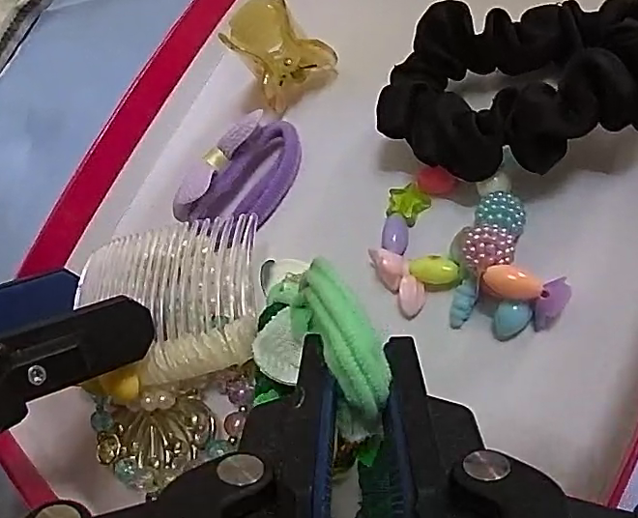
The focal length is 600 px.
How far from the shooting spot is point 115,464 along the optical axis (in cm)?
17.9

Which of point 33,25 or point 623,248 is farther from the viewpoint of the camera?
point 33,25

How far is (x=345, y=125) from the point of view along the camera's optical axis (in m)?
0.201

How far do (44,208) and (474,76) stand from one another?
223 millimetres

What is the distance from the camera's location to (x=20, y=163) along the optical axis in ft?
1.073

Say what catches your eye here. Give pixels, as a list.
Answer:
- purple bow tie [240,168]
- black scrunchie [530,81]
- clear comb [188,281]
- green hair tie [348,325]
- bead bracelet [468,260]

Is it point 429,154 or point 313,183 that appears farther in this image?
point 313,183

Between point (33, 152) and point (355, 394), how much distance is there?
0.282m

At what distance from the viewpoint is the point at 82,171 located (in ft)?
0.738

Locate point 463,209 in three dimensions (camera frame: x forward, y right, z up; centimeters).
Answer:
(16.3, 4.0, 1.4)

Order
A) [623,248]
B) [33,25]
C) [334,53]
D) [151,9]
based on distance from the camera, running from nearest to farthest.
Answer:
[623,248] < [334,53] < [151,9] < [33,25]

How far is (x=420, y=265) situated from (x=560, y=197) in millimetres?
41

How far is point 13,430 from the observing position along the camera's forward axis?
0.733 feet

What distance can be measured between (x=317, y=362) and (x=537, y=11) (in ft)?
0.394

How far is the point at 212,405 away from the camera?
169 millimetres

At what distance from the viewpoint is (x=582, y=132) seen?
0.130 meters

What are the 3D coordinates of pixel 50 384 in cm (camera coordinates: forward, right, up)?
(13.9, -6.8, -3.3)

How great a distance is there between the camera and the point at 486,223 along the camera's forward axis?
14.6 cm
